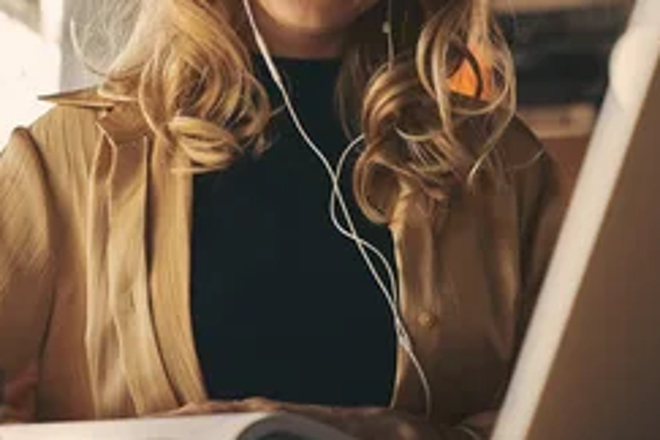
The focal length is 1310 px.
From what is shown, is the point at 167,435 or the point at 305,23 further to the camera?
the point at 305,23

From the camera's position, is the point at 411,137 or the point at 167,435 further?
the point at 411,137

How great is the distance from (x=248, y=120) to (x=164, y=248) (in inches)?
8.7

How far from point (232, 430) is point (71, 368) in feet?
2.97

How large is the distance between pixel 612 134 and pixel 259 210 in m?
1.21

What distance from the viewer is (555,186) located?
5.62 feet

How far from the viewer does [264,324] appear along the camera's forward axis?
152 cm

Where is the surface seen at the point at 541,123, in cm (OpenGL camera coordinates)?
(181, 82, -1113)

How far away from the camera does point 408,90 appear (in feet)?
5.46

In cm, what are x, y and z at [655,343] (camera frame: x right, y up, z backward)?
(11, -4, -44)

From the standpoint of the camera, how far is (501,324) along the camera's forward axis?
155cm

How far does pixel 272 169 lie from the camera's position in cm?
163

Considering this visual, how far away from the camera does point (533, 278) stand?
5.29ft

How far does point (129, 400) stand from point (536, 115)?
977 cm

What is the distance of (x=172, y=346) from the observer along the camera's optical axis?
146 centimetres

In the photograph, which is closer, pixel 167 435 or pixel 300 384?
pixel 167 435

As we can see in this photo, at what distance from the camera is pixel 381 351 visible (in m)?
1.53

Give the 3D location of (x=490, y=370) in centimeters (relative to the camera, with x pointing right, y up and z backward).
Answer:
(18, -17, -152)

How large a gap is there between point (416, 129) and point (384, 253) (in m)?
0.18

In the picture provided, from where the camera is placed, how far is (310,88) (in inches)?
66.8

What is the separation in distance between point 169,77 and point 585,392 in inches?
49.5
